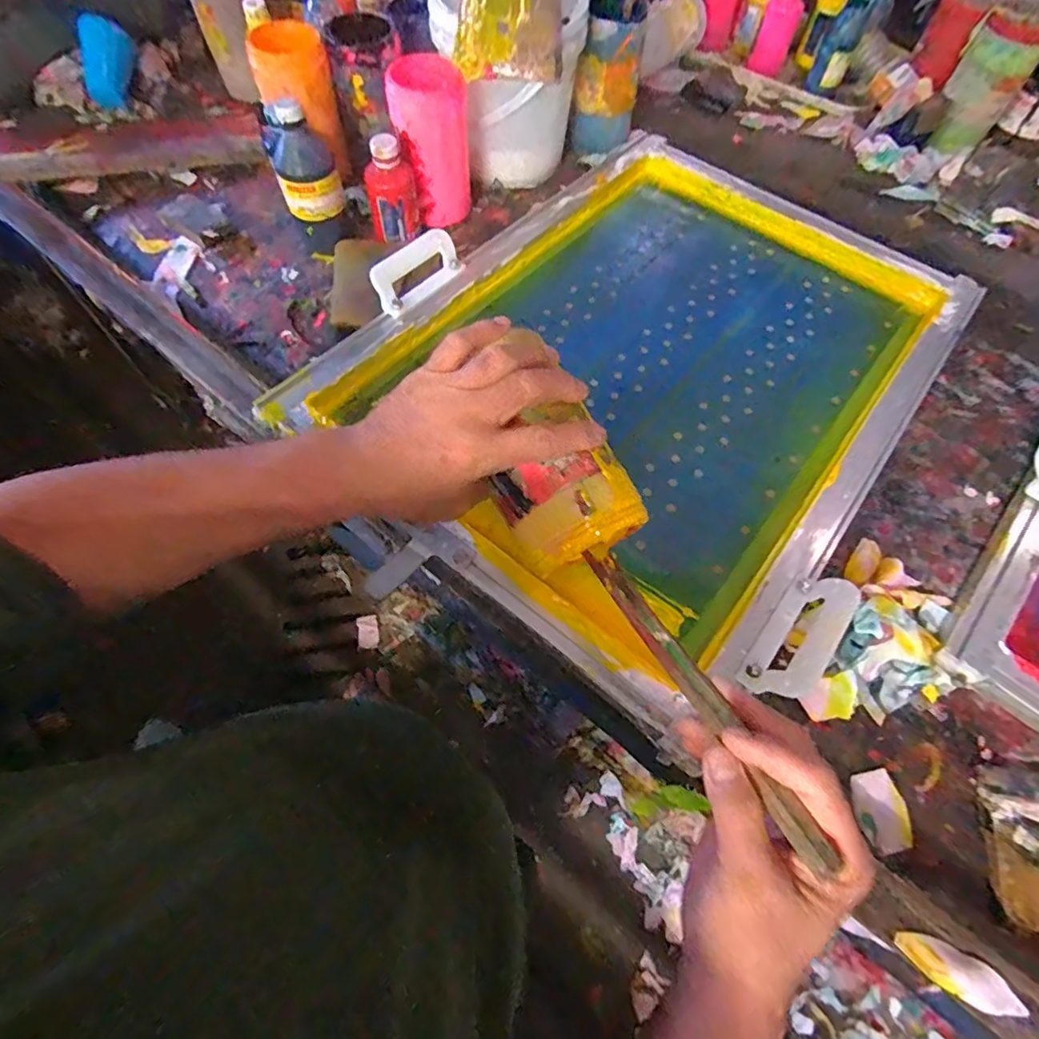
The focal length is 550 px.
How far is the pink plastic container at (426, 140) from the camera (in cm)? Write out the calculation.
Opposite edges: (420, 53), (445, 229)
Physical span: about 23.0 cm
Apparent span = sqrt((445 - 420)^2 + (229 - 53)^2) = 178 px
Depth = focal length * physical span / apparent span = 550 * 23.0 / 178 = 71.1 cm
